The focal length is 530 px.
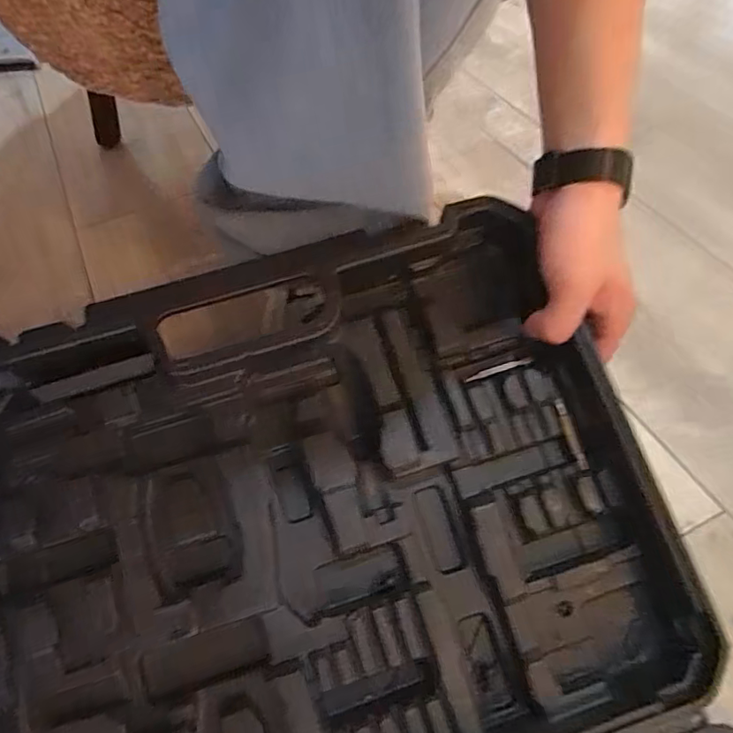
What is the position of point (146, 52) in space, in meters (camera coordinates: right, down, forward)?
(-0.180, -0.254, 0.424)

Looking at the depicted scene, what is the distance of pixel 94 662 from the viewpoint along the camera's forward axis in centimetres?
29.9

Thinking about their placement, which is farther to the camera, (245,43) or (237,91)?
(237,91)

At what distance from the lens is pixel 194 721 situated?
0.970 ft

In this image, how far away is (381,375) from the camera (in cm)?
35.6

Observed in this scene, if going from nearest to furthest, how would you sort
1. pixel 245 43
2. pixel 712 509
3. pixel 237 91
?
pixel 245 43 < pixel 237 91 < pixel 712 509

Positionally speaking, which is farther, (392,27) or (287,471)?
(287,471)

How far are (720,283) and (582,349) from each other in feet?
0.973

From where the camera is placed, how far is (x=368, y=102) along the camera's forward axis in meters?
0.217

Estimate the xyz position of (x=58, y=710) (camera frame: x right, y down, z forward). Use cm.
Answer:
(-17.8, 19.8, 28.8)

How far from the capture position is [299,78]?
0.707 ft

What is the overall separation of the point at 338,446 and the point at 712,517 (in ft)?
0.961

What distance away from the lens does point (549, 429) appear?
365 millimetres

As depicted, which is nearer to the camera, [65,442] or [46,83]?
[65,442]

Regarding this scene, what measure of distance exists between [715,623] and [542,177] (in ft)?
0.939

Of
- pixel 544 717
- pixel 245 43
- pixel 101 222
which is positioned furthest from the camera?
pixel 101 222

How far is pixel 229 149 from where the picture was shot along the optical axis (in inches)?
10.91

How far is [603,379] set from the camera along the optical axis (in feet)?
1.132

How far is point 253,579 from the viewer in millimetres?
310

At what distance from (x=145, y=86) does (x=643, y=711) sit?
0.591 metres

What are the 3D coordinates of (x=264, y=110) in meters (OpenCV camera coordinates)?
(-0.047, -0.114, 0.237)

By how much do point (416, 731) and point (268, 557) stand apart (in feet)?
0.422

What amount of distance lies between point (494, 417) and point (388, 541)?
0.110m
